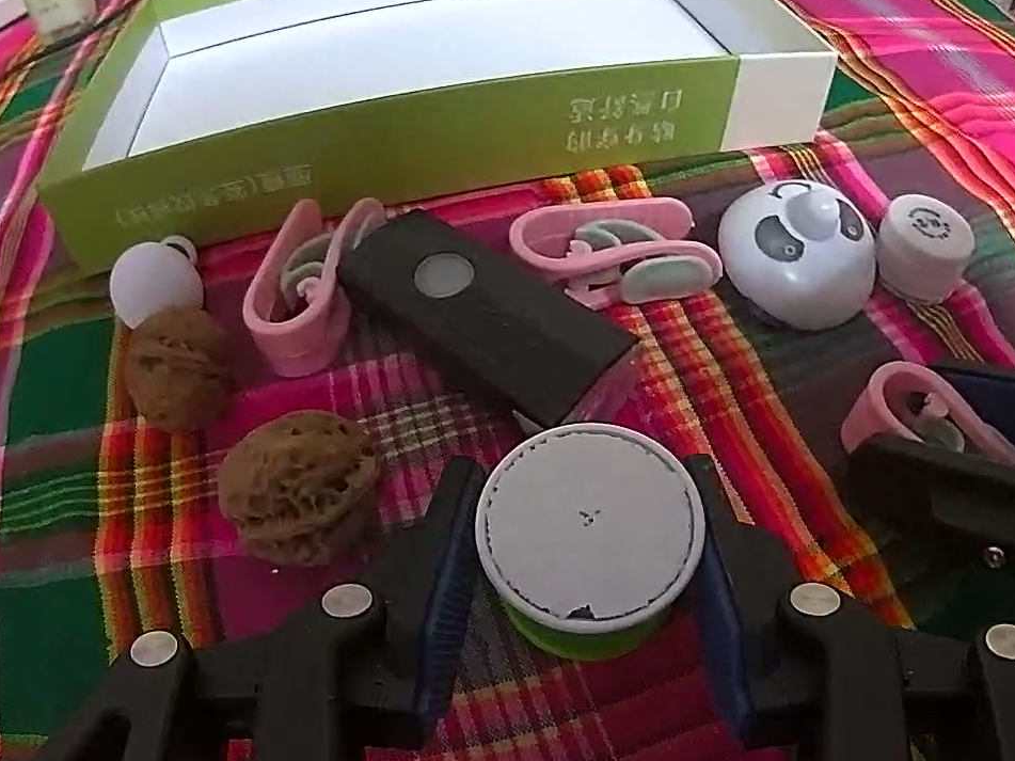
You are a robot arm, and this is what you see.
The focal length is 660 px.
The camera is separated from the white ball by 13.5 centimetres.
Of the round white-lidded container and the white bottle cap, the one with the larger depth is the white bottle cap.
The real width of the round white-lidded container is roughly 3.4 centimetres.
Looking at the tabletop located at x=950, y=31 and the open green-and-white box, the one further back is the tabletop.
